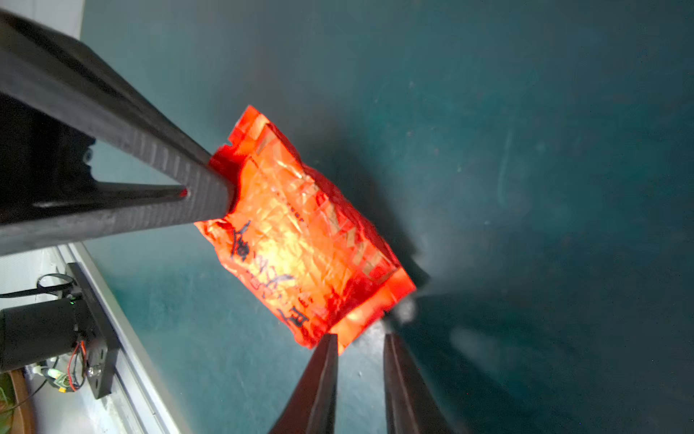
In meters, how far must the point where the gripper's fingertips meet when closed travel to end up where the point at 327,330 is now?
0.013

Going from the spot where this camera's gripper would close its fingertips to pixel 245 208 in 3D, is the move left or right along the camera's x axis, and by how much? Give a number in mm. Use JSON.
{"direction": "left", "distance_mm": 45}

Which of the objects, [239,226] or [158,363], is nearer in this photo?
[239,226]

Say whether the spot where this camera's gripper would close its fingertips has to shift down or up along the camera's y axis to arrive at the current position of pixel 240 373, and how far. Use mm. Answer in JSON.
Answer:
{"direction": "down", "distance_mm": 51}

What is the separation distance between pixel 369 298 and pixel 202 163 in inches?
3.21

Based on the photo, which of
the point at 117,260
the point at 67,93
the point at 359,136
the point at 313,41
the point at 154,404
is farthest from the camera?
the point at 117,260

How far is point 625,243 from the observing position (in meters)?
0.076

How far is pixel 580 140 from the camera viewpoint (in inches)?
3.28

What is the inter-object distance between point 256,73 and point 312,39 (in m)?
0.051

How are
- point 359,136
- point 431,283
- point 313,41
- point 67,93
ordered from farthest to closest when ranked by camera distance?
point 313,41 → point 359,136 → point 431,283 → point 67,93

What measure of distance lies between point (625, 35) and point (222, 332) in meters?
0.248

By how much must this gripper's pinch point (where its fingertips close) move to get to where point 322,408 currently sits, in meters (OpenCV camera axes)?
(-0.010, 0.003, -0.025)

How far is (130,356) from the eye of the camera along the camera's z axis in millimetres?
250

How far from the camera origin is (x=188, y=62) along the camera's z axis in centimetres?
22.6

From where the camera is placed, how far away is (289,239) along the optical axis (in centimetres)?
9.5

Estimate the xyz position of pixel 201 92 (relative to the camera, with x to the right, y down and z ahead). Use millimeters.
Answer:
(-133, -97, 212)

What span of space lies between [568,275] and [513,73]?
0.072 meters

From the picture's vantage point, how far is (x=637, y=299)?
7.4 centimetres

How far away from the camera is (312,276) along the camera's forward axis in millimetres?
94

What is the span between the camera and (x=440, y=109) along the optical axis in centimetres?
10.8

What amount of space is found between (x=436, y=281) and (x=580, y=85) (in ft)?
0.273

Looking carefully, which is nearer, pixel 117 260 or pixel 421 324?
pixel 421 324

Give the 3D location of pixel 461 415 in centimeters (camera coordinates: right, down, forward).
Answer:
(4.3, 7.5, 9.6)

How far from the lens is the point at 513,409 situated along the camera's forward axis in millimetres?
88

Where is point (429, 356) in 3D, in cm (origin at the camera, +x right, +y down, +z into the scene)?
(3.2, 5.7, 10.3)

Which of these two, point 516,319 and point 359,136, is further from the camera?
point 359,136

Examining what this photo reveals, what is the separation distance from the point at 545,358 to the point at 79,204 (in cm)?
16.7
